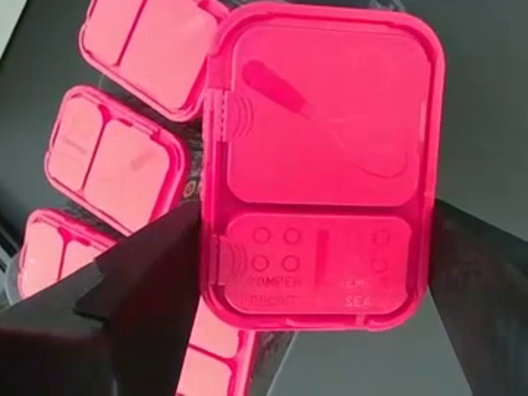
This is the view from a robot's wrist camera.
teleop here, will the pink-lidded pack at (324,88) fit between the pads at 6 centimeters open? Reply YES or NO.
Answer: YES
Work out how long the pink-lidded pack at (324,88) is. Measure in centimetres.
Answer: 6.4 centimeters
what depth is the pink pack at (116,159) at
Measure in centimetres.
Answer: 18.8 centimeters
